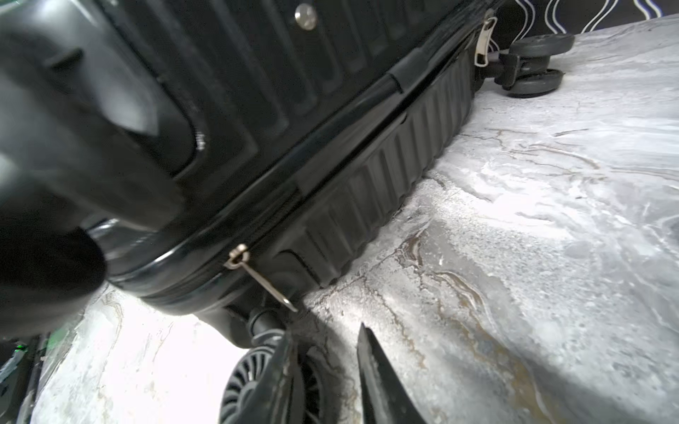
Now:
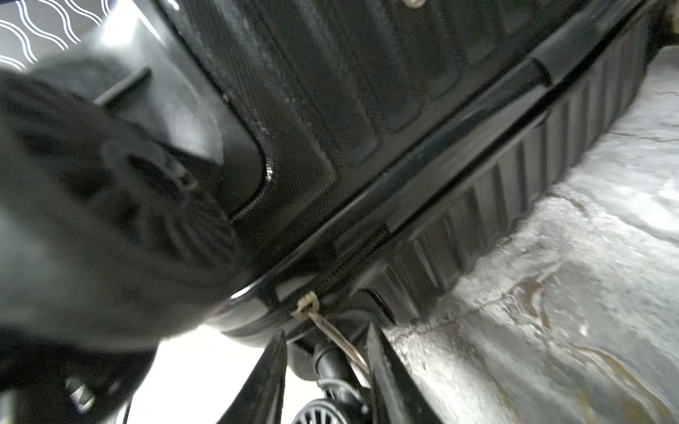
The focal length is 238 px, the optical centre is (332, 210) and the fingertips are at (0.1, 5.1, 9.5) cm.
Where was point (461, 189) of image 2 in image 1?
[356, 164]
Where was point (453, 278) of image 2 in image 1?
[361, 243]
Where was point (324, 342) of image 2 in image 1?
[258, 307]
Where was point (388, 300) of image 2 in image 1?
[311, 262]
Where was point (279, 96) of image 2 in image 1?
[206, 83]
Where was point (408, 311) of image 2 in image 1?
[329, 272]
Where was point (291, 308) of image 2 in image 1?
[224, 259]
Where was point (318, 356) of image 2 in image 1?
[253, 320]
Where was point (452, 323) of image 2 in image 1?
[362, 277]
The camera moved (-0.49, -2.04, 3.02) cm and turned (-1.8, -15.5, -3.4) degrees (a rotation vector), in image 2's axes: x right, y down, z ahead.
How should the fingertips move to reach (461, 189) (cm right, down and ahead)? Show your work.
In image 1: (356, 164)
Lens distortion: small
Without the rotation = (356, 164) rotated by (1.8, 15.5, 3.4) degrees = (428, 156)
Shift in x = 428 - 461 = -33 px
Pixels from centre = 428 - 332 = 96 px
Depth = (focal length · move right - pixels from centre · move ahead) / shift = (238 · (-0.49) - 96 · 3.02) / (-33) = (-116.62 - 289.92) / (-33) = -406.54 / (-33) = 12.3 cm
Right of the camera = (x - centre x) · depth / focal length = (461 - 332) · 12.3 / 238 = 6.7 cm
Down from the camera = (y - centre y) · depth / focal length = (189 - 210) · 12.3 / 238 = -1.1 cm
From the fingertips = (right, down, depth) - fingertips = (6.7, -1.1, 12.3) - (0.1, 5.1, 9.5) = (6.6, -6.2, 2.8) cm
Between the fingers? no
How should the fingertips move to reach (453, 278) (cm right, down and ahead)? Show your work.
In image 1: (361, 243)
Lens distortion: small
Without the rotation = (361, 243) rotated by (1.8, 15.5, 3.4) degrees = (428, 241)
Shift in y = 241 - 278 = -37 px
Pixels from centre = 241 - 210 = 31 px
Depth = (focal length · move down - pixels from centre · move ahead) / shift = (238 · (-2.04) - 31 · 3.02) / (-37) = (-485.52 - 93.62) / (-37) = -579.14 / (-37) = 15.7 cm
Right of the camera ≈ 8.0 cm
Down from the camera ≈ 4.3 cm
From the fingertips = (right, down, depth) - fingertips = (8.0, 4.3, 15.7) - (0.1, 5.1, 9.5) = (7.9, -0.8, 6.2) cm
Between the fingers? no
